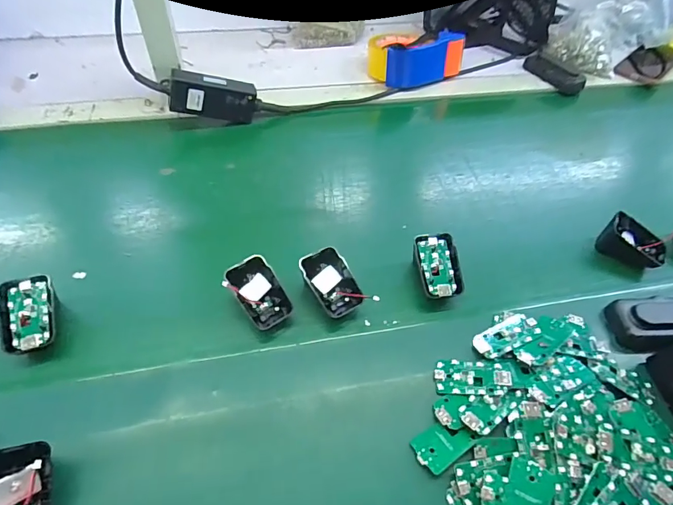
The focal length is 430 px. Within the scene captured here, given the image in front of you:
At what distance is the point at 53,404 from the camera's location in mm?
367

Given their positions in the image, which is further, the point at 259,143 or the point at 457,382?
the point at 259,143

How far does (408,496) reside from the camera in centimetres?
32.6

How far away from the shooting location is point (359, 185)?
56.8 centimetres

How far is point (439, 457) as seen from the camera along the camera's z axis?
34.5cm

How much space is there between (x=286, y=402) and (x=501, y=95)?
0.68 metres

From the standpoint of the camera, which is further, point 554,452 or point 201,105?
point 201,105

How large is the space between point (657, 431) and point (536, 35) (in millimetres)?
762

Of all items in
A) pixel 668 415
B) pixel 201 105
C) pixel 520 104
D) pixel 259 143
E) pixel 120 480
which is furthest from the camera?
pixel 520 104

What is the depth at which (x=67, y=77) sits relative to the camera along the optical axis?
70.5 cm

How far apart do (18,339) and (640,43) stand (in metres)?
0.96

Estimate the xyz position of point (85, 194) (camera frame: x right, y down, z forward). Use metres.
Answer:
(-0.322, -0.075, 0.546)

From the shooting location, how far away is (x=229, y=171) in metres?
0.56

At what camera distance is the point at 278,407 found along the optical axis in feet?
1.20

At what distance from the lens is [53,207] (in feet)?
1.71

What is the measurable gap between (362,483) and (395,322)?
0.15 m

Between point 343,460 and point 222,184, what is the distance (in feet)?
1.19

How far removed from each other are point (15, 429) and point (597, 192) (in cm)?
69.0

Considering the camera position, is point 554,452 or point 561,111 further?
point 561,111

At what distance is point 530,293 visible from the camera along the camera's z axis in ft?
1.77

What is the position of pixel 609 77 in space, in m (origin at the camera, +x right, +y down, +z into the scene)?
(0.495, -0.317, 0.773)

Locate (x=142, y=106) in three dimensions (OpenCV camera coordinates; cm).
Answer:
(-29.3, -22.1, 64.5)

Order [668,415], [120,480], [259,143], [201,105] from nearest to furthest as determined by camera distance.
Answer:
[120,480], [668,415], [201,105], [259,143]
